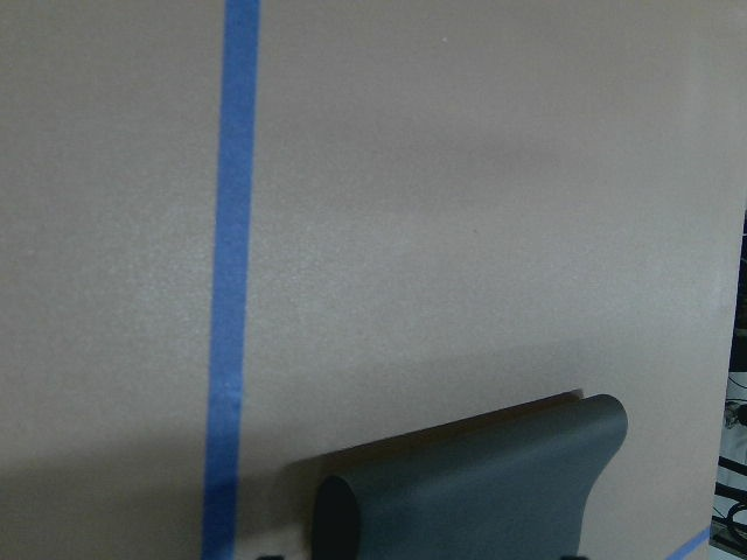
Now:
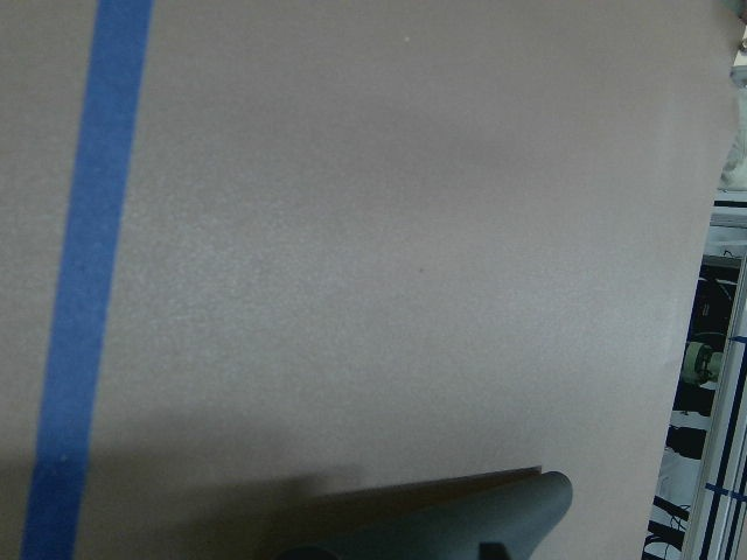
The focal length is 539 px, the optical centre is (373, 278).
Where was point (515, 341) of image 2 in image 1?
[564, 289]
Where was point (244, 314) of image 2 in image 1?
[340, 272]
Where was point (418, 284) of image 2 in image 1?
[474, 242]
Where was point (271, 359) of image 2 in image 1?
[363, 308]
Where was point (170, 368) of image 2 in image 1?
[292, 316]
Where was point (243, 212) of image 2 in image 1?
[333, 193]
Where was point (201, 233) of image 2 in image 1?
[305, 212]
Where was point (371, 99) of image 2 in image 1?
[421, 93]
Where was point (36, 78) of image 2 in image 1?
[188, 109]
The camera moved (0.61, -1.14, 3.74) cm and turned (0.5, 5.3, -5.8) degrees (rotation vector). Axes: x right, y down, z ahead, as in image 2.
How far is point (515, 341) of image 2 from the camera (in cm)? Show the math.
In image 1: (564, 289)
Lens distortion: small
With the camera's turn undone = (564, 289) rotated by (-0.5, -5.3, 5.8) degrees = (507, 310)
Parallax in y = 310 − 341 = -31 px
Pixels from centre = 310 − 278 = 32 px
Depth = (focal length × move down − pixels from centre × move ahead) / parallax = (539 × (-1.14) − 32 × 3.74) / (-31) = (-614.46 − 119.68) / (-31) = -734.14 / (-31) = 23.7 cm
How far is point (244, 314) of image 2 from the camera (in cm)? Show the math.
In image 1: (340, 272)
Lens distortion: small
With the camera's turn undone = (340, 272) rotated by (-0.5, -5.3, 5.8) degrees = (290, 271)
Parallax in x = 290 − 244 = 46 px
Pixels from centre = 290 − 373 = -83 px
Depth = (focal length × move right − pixels from centre × move ahead) / parallax = (539 × 0.61 − (-83) × 3.74) / 46 = (328.79 − (-310.42)) / 46 = 639.21 / 46 = 13.9 cm
